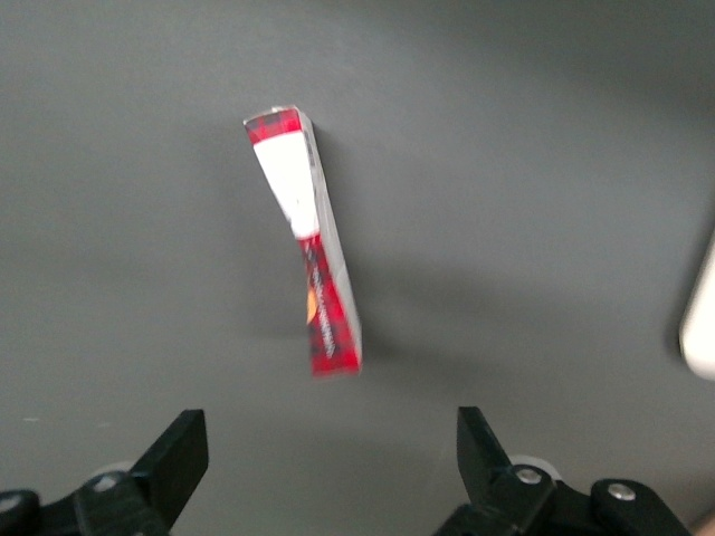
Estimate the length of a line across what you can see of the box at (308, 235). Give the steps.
Physical size ≈ 21.4 cm
Edges: (273, 107), (346, 372)
Apparent size = √((346 - 273)² + (372 - 107)²) = 275 px
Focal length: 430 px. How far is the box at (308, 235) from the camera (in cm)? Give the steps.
Distance = focal length · physical size / apparent size = 430 · 21.4 / 275 = 33.5 cm
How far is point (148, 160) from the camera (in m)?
0.420
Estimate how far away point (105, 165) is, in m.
0.423
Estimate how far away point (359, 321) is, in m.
0.448
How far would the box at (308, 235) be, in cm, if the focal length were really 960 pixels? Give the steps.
Distance = focal length · physical size / apparent size = 960 · 21.4 / 275 = 74.7 cm
